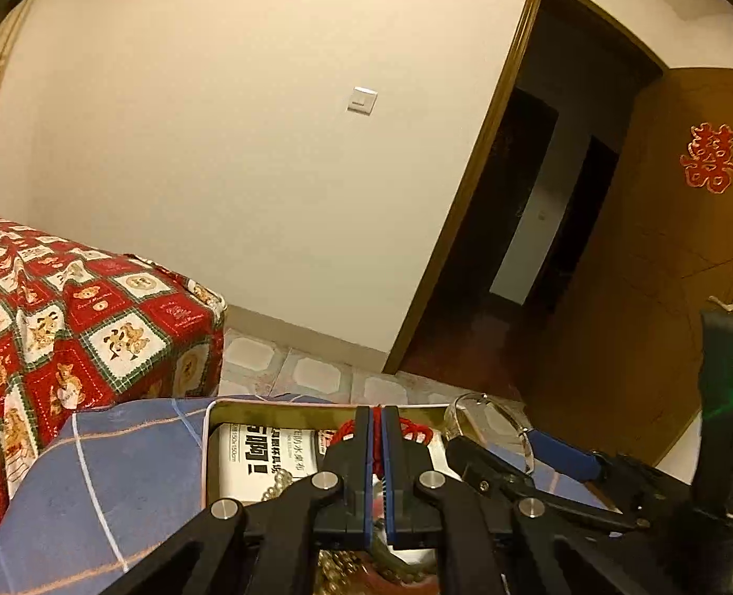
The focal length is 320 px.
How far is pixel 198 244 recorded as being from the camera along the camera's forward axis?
1219 mm

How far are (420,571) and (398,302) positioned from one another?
119.0 cm

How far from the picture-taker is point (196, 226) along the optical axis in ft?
3.896

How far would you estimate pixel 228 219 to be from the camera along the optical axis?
1184 mm

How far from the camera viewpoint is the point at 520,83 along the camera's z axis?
2223mm

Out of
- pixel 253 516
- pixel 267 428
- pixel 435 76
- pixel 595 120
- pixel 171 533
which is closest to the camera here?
pixel 253 516

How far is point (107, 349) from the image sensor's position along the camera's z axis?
23.9cm

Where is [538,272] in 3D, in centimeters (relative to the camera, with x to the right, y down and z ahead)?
(169.8, -28.5, 289.7)

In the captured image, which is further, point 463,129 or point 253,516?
point 463,129

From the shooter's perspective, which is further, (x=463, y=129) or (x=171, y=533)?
(x=463, y=129)

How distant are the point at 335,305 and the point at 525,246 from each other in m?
2.279

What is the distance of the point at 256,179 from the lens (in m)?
1.127

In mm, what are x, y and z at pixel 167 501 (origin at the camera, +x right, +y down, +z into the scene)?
(-125, 121, 142)

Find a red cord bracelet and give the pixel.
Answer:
[412, 432]

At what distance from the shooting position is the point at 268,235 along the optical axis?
1212 millimetres

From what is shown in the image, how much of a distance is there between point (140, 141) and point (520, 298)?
10.756 feet

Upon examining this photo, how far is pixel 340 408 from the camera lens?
214mm

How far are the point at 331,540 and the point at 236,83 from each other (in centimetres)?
137.2
